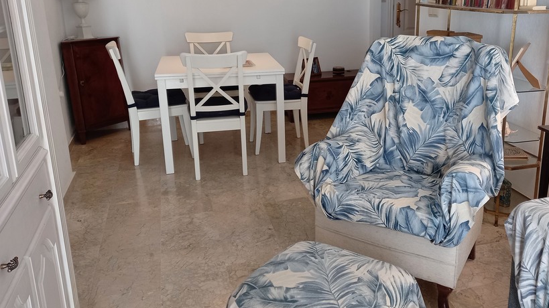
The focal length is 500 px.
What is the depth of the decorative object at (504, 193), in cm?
287.6
